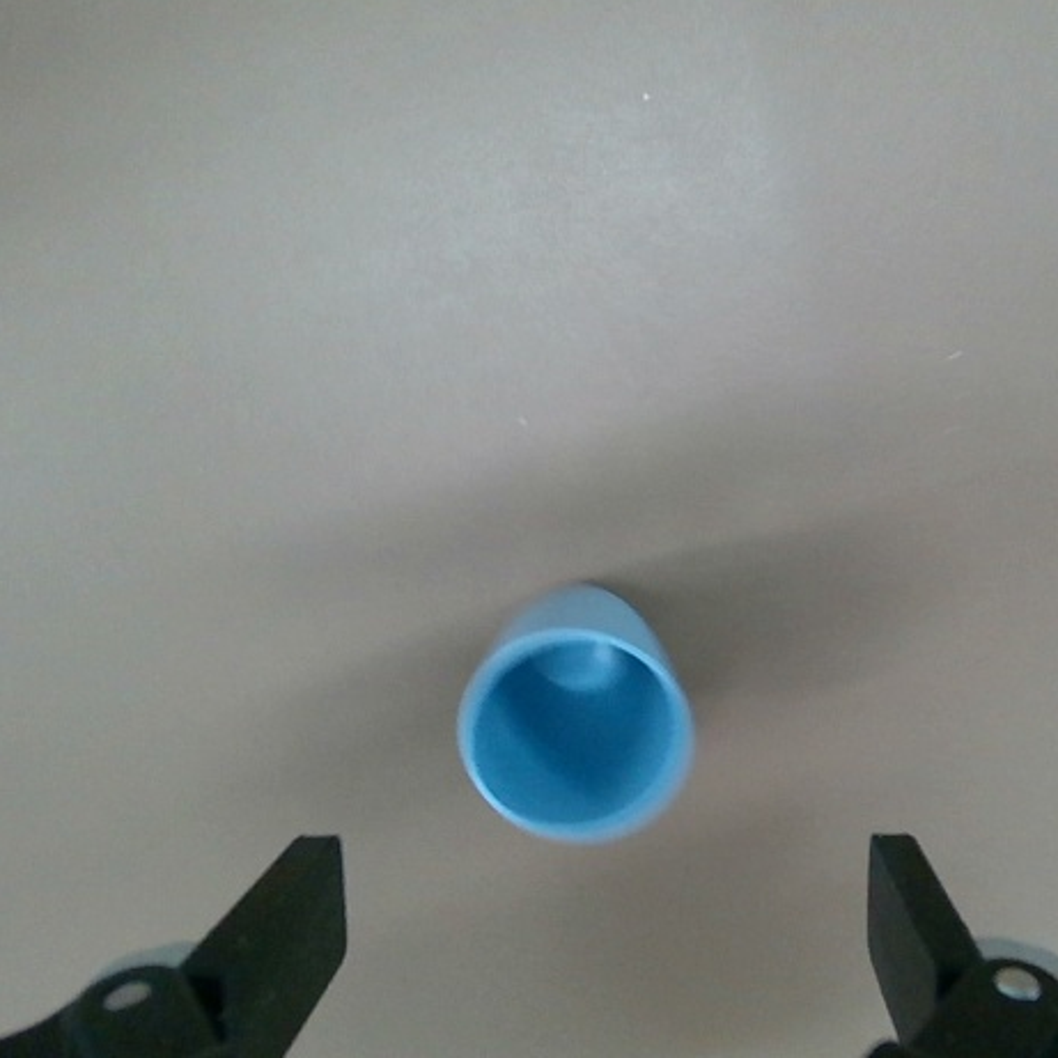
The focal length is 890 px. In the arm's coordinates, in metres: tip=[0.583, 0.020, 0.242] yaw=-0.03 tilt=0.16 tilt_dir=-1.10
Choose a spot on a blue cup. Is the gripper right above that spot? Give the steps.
Blue cup: pixel (574, 712)
Going straight down, the gripper lands at: (601, 533)
Gap right in the image ≈ -0.015 m
Gap up in the image ≈ -0.077 m
Image right, in the arm's axes = (cos(yaw), sin(yaw)) = (cos(-0.03), sin(-0.03)) = (1.000, -0.030)
Image up, in the arm's axes = (-sin(yaw), cos(yaw)) = (0.030, 1.000)
Move = gap right × image right + gap up × image up = -0.015 × (1.000, -0.030) + (-0.077) × (0.030, 1.000) = (-0.017, -0.077) m
Target = tip + move = (0.583, 0.020) + (-0.017, -0.077) = (0.566, -0.057) m
Length of the move = √((-0.017)² + (-0.077)²) = 0.079 m
Lined up (within 0.02 m)? 0.079 ≥ 0.02, so no
